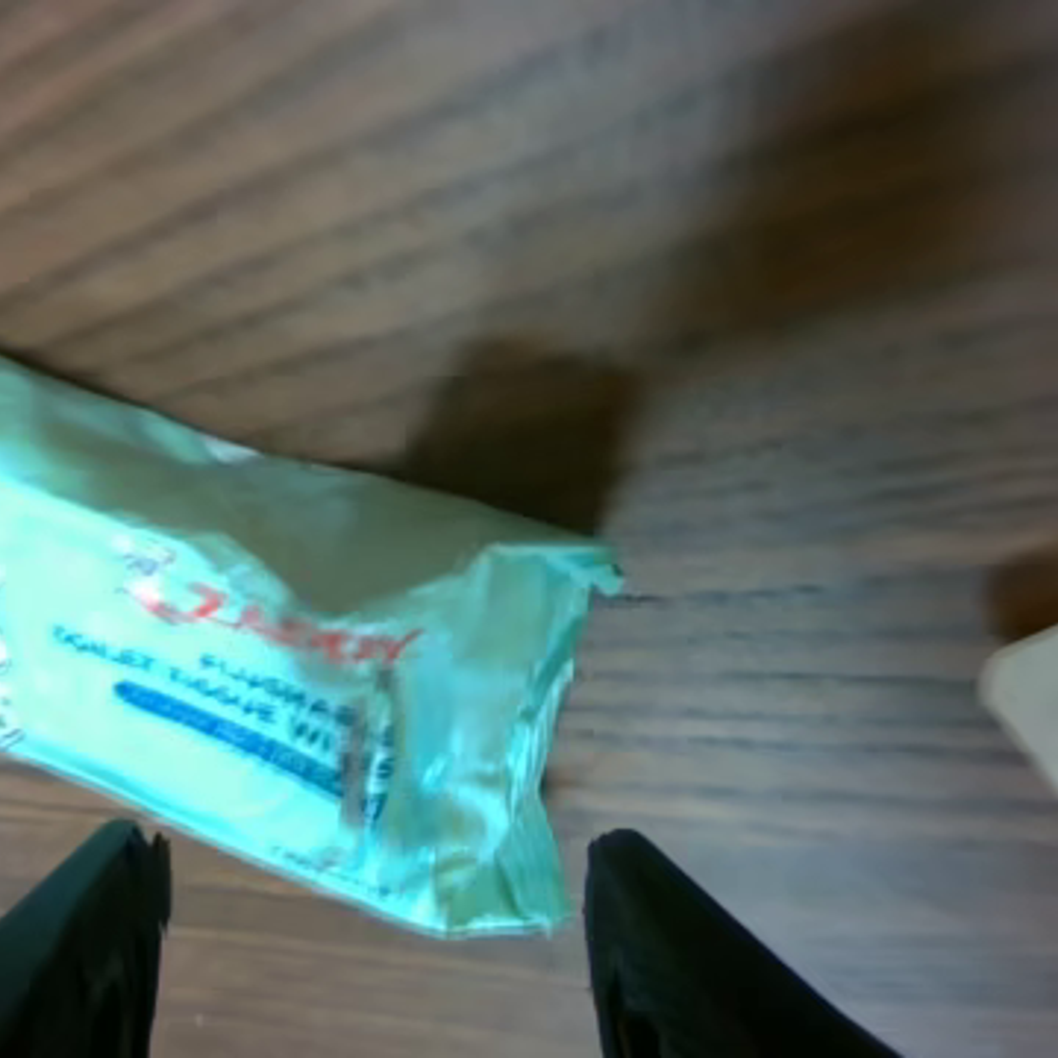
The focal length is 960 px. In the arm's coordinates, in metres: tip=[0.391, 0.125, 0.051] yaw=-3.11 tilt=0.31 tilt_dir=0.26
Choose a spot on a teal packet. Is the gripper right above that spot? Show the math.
Teal packet: pixel (251, 633)
Where the gripper would land: (468, 696)
Gap right in the image ≈ -0.028 m
Gap up in the image ≈ 0.005 m
Image right, in the arm's axes = (cos(yaw), sin(yaw)) = (cos(-3.11), sin(-3.11)) = (-1.000, -0.032)
Image up, in the arm's axes = (-sin(yaw), cos(yaw)) = (0.032, -1.000)
Move = gap right · image right + gap up · image up = -0.028 · (-1.000, -0.032) + 0.005 · (0.032, -1.000) = (0.028, -0.004) m
Goal = tip + move = (0.391, 0.125) + (0.028, -0.004) = (0.419, 0.121) m
Distance to move = √(0.028² + (-0.004)²) = 0.028 m
Lined up (within 0.02 m)? 0.028 ≥ 0.02, so no
